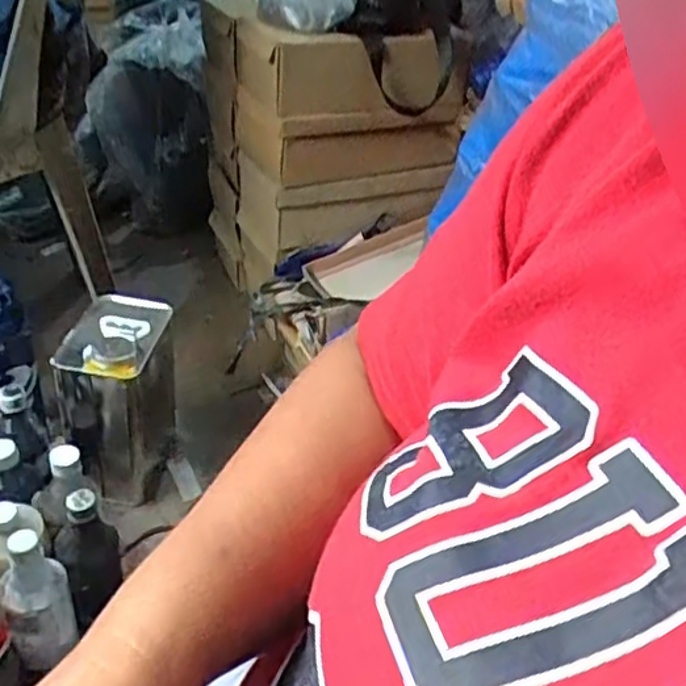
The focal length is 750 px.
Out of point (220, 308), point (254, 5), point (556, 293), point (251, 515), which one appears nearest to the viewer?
point (556, 293)

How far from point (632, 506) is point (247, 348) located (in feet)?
3.391

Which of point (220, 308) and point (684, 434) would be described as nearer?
point (684, 434)

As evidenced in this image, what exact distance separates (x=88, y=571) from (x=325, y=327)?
0.416m

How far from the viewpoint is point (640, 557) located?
0.583ft

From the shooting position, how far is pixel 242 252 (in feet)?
4.666

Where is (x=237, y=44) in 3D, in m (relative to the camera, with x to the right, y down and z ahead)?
(-0.168, -0.473, 1.185)

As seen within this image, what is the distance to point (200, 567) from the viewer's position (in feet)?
0.931

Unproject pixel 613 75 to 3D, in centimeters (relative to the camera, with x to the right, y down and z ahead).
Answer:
(8.2, -8.1, 23.0)

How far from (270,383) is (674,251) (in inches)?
41.42

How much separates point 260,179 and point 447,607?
3.939ft

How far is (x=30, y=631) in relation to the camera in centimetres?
77.4

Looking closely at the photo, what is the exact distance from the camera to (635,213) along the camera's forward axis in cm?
20.3

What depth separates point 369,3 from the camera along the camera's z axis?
1.072 m

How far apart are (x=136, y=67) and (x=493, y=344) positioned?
4.663 ft

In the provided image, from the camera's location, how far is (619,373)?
0.651 feet

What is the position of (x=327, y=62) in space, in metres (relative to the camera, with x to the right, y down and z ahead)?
(-0.022, -0.405, 1.083)

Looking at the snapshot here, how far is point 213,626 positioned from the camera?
0.916ft

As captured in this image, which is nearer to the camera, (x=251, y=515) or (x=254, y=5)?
(x=251, y=515)

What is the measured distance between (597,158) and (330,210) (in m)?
0.975

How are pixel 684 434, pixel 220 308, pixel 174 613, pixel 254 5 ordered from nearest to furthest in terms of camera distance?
pixel 684 434 → pixel 174 613 → pixel 254 5 → pixel 220 308

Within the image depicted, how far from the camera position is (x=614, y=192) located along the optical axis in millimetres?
210

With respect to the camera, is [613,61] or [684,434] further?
[613,61]
